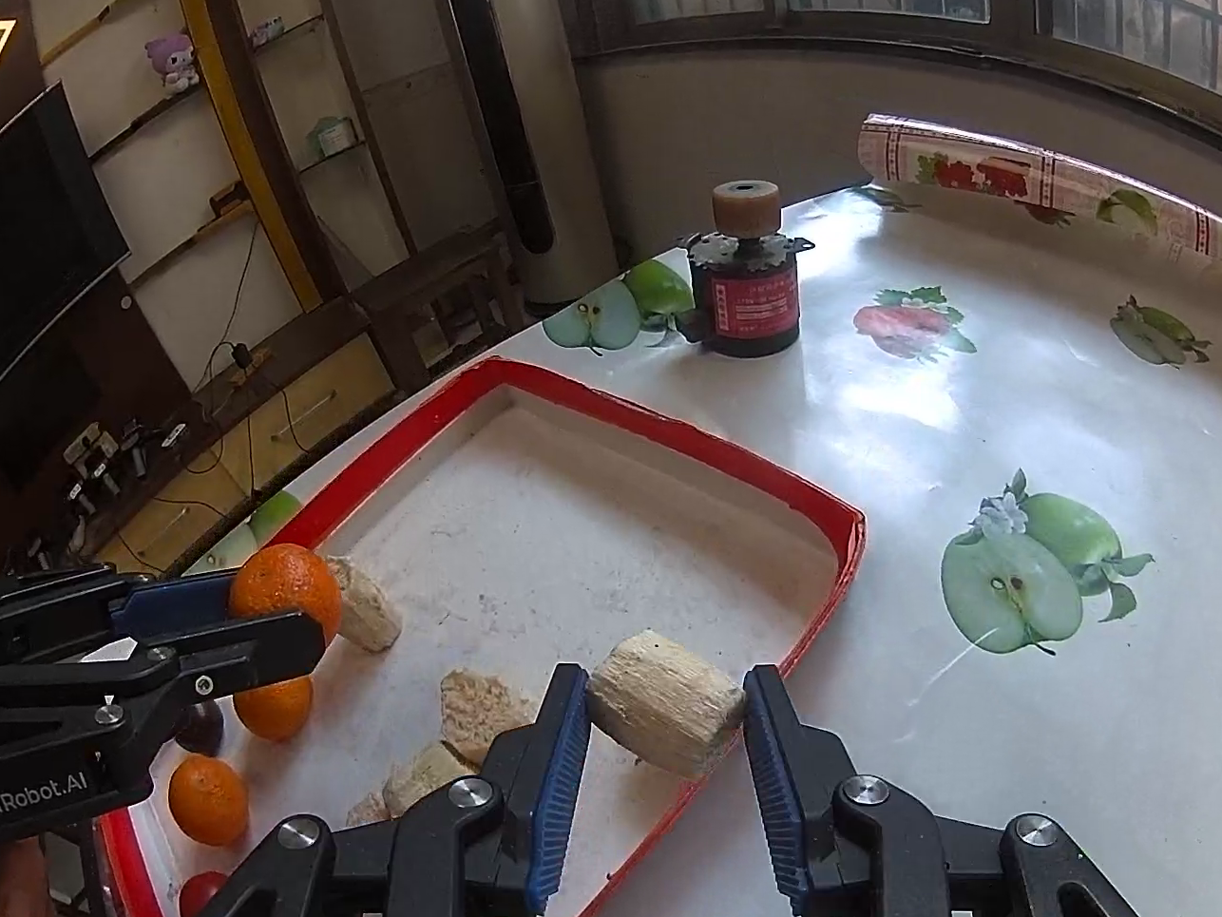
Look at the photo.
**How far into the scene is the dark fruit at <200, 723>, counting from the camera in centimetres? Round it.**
The dark fruit at <200, 723> sits about 18 centimetres away.

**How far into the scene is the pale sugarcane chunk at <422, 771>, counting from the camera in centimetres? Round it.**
The pale sugarcane chunk at <422, 771> sits about 15 centimetres away.

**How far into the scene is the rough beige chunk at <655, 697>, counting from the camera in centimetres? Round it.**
The rough beige chunk at <655, 697> sits about 11 centimetres away.

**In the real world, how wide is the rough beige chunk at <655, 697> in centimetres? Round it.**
Somewhere near 3 centimetres.

